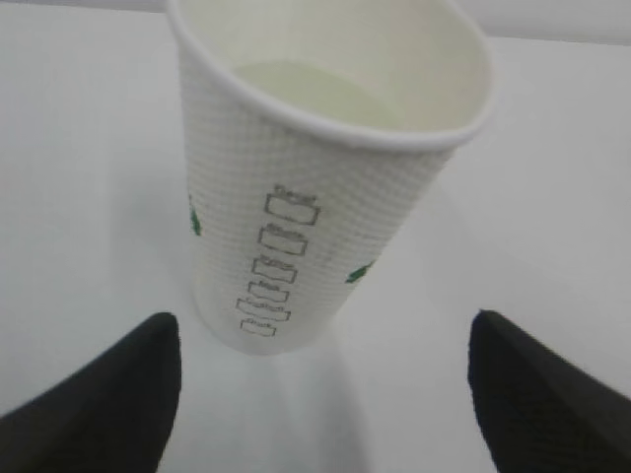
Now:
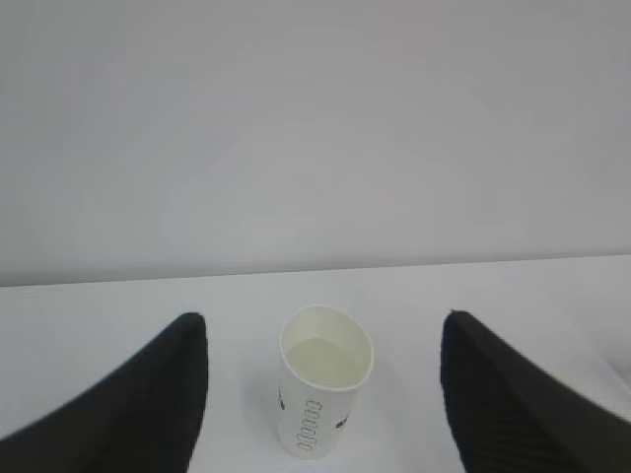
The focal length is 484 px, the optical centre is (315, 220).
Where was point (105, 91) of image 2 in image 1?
out of view
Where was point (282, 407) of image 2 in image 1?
[196, 229]
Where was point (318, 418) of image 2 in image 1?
[304, 253]
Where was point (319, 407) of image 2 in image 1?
[312, 216]
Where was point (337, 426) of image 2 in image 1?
[351, 278]
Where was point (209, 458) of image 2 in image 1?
[8, 358]
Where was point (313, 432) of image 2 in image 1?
[282, 293]
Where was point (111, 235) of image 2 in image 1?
out of view
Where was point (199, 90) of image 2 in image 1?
out of view
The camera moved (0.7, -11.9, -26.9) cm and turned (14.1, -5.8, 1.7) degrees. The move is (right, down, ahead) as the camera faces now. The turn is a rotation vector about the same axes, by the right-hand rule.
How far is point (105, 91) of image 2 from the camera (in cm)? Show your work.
In image 1: out of view, so can't triangulate
Depth ~ 48.0 cm
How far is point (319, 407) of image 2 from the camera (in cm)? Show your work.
In image 1: (312, 216)
Lens distortion: small
Without the rotation = (312, 216) rotated by (-14.1, 5.8, -1.7) degrees = (364, 337)
Shift in y = 337 - 407 = -70 px
Pixels from centre = 337 - 220 = 117 px
Depth = (focal length * move down - pixels from centre * move ahead) / shift = (484 * (-11.9) - 117 * (-26.9)) / (-70) = (-5759.6 - (-3147.3)) / (-70) = -2612.3 / (-70) = 37.3 cm
